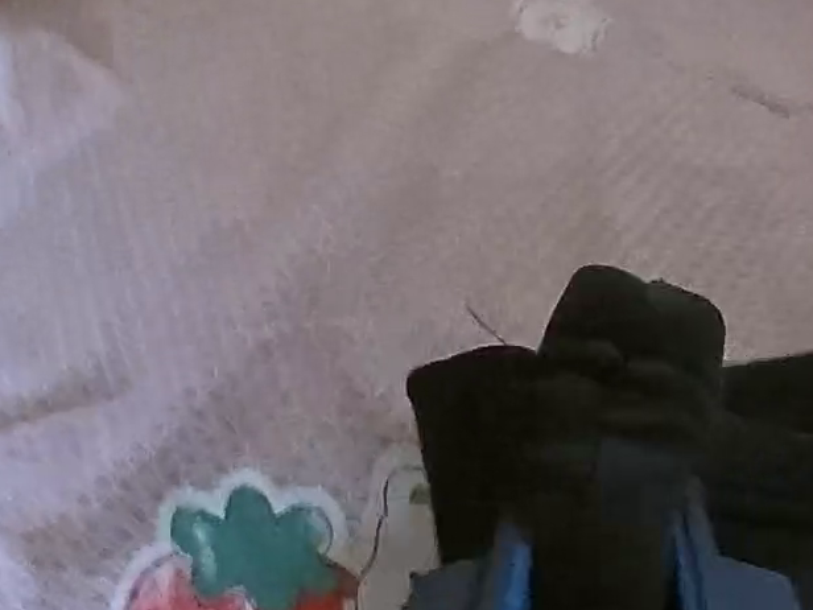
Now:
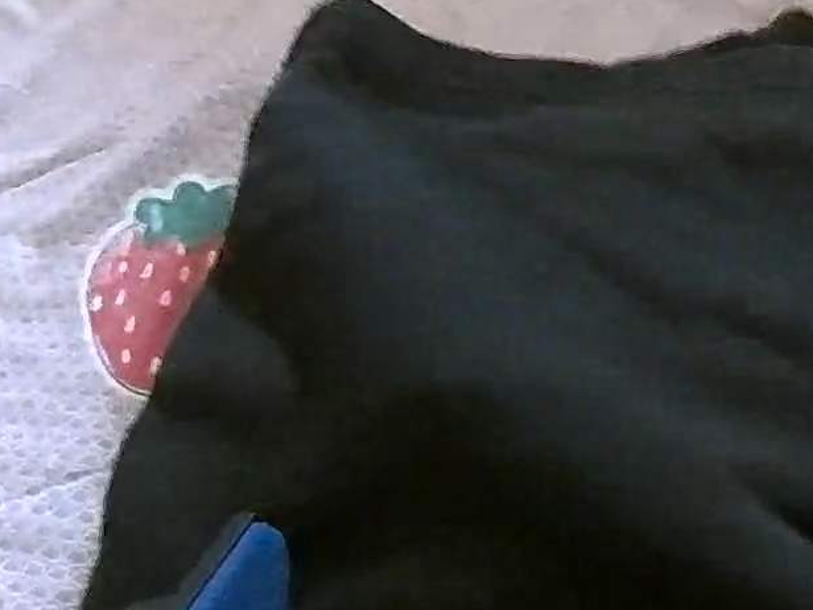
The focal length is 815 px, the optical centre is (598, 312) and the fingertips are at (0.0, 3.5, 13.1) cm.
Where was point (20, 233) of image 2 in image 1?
[5, 532]
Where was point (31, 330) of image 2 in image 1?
out of view
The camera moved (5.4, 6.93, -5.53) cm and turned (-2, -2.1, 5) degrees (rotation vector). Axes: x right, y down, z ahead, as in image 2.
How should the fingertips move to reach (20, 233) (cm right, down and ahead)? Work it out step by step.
In image 1: (5, 532)
Lens distortion: too large to triangulate
Estimated depth: about 18.3 cm
Right of the camera: about -16.0 cm
Down from the camera: about -2.2 cm
Offset = (right, down, depth) - fingertips = (-16.0, -2.2, 18.3) - (0.0, 3.5, 13.1) = (-16.0, -5.7, 5.2) cm
Between the fingers? no
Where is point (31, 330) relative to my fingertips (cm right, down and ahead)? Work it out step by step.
In image 1: out of view, so can't triangulate
Estimated depth: about 16.2 cm
Right of the camera: about -13.7 cm
Down from the camera: about 0.4 cm
Offset = (right, down, depth) - fingertips = (-13.7, 0.4, 16.2) - (0.0, 3.5, 13.1) = (-13.7, -3.1, 3.1) cm
Between the fingers? no
